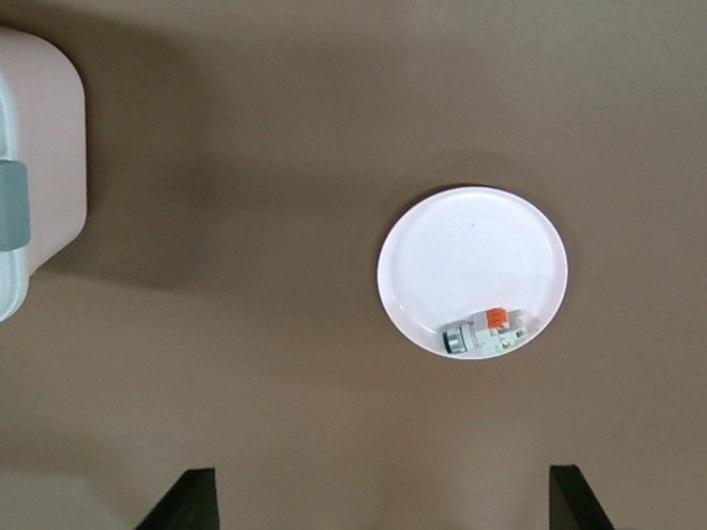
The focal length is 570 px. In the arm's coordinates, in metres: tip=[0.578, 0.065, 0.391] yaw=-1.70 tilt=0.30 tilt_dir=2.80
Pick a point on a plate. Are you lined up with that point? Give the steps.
Plate: pixel (474, 250)
Going straight down, the gripper lands at: (430, 167)
Gap right in the image ≈ 0.042 m
Gap up in the image ≈ -0.082 m
Image right, in the arm's axes = (cos(yaw), sin(yaw)) = (cos(-1.70), sin(-1.70)) = (-0.129, -0.992)
Image up, in the arm's axes = (-sin(yaw), cos(yaw)) = (0.992, -0.129)
Move = gap right * image right + gap up * image up = 0.042 * (-0.129, -0.992) + (-0.082) * (0.992, -0.129) = (-0.087, -0.031) m
Goal = tip + move = (0.578, 0.065) + (-0.087, -0.031) = (0.491, 0.034) m
Length of the move = sqrt((-0.087)^2 + (-0.031)^2) = 0.092 m
Lined up (within 0.02 m)? 0.092 >= 0.02, so no
